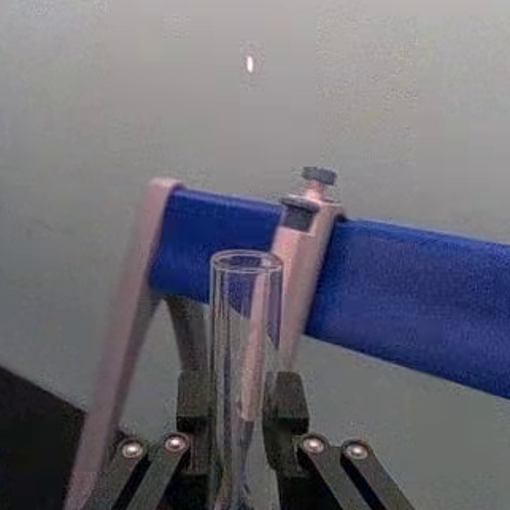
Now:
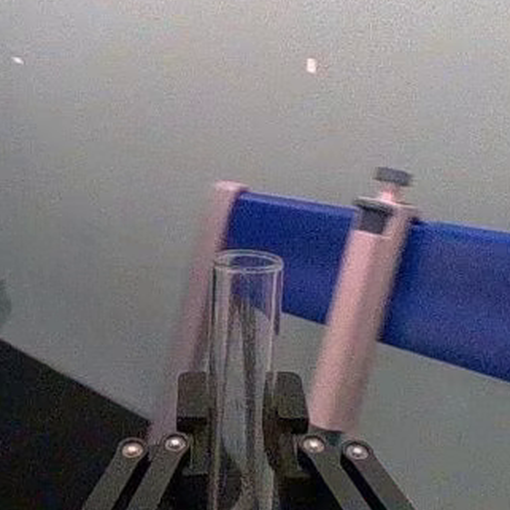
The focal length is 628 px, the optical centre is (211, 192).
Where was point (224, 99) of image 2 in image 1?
[165, 95]
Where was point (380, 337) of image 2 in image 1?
[304, 330]
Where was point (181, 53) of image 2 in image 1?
[123, 48]
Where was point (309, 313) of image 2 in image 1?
hidden
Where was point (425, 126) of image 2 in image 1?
[355, 125]
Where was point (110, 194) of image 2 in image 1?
[51, 188]
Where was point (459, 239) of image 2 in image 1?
[377, 235]
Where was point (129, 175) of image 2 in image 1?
[71, 169]
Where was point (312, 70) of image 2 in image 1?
[250, 68]
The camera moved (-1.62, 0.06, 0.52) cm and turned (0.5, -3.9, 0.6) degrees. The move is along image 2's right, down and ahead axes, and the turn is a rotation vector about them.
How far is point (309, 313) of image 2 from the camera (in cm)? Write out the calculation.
In image 1: hidden, so can't triangulate
Depth ~ 36.1 cm
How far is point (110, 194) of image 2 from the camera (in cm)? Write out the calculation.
In image 1: (51, 188)
Lens distortion: small
Without the rotation = (51, 188) rotated by (-0.5, 3.9, -0.6) degrees = (96, 195)
Parallax in x = 96 - 110 = -14 px
Pixels from centre = 96 - 211 = -115 px
Depth = (focal length * move right - pixels from centre * move ahead) / parallax = (628 * (-1.62) - (-115) * 0.52) / (-14) = (-1017.36 - (-59.8)) / (-14) = -957.56 / (-14) = 68.4 cm
